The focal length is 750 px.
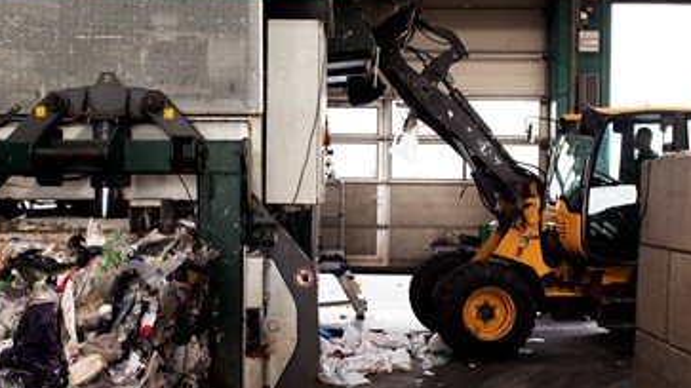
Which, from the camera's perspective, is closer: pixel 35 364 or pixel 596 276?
pixel 35 364

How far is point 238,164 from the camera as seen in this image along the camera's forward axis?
3.86 meters

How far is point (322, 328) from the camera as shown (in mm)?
8127

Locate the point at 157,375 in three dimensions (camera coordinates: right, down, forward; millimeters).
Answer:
(-701, 676, 2743)

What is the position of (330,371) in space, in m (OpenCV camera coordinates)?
(-0.13, 1.53, 6.41)

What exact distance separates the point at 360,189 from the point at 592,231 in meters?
5.85

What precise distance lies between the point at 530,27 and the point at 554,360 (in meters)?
6.73

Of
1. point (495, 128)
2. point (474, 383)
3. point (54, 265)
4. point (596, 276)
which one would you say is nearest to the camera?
point (54, 265)

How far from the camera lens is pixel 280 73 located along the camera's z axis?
4339mm

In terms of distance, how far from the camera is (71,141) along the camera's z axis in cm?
373

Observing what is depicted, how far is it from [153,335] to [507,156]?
5.73 meters

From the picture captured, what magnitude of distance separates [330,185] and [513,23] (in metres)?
3.98

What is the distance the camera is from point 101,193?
4.07m

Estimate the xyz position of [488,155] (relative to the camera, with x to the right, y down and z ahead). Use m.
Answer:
(1.47, -0.40, 7.79)

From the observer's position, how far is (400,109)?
498 inches

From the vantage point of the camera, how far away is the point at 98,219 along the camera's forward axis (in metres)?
4.04

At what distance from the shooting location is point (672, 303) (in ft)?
15.8

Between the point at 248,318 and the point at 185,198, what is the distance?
0.76 m

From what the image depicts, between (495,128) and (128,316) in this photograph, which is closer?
(128,316)

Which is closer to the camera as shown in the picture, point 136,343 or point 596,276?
point 136,343

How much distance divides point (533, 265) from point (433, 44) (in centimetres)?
567

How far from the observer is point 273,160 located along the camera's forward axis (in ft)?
14.2

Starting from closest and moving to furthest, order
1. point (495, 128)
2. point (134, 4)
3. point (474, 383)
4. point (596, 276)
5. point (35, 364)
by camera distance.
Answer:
point (35, 364)
point (134, 4)
point (474, 383)
point (596, 276)
point (495, 128)
